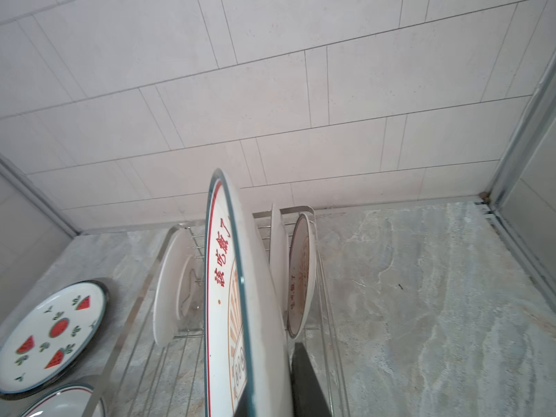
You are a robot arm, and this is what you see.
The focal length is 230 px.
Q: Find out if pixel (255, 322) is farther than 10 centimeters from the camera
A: No
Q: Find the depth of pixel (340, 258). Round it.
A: Close to 49 centimeters.
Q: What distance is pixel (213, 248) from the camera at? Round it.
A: Approximately 19 centimeters.
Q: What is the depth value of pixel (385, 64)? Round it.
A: 43 centimeters or so.
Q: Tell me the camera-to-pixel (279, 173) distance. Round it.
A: About 59 centimeters from the camera.
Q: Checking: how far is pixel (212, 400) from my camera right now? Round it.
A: 17 centimeters from the camera.
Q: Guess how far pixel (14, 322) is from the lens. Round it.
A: Depth: 54 centimeters.
